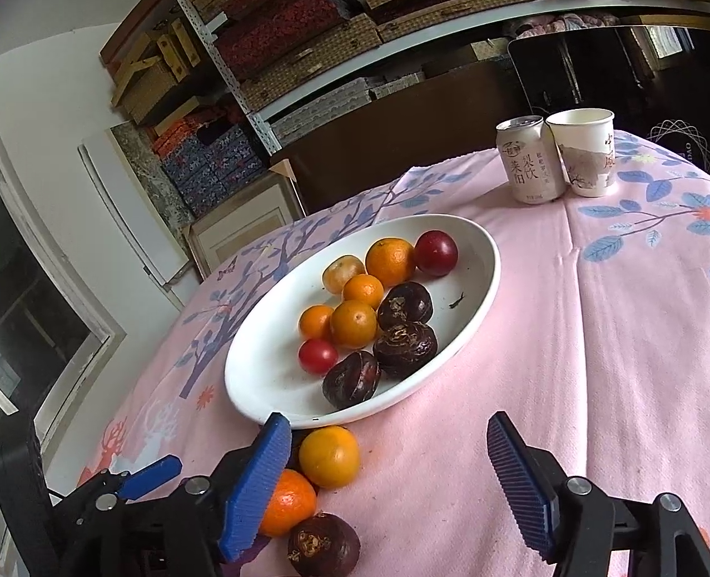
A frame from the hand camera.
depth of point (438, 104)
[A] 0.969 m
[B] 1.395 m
A
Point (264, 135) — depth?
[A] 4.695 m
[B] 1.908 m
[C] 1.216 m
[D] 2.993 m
C
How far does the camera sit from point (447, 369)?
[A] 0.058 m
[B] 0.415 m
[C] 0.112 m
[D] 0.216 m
D
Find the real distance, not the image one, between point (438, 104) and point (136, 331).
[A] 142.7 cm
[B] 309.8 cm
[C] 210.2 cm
A
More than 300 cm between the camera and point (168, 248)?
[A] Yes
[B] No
B
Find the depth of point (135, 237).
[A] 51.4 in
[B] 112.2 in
A
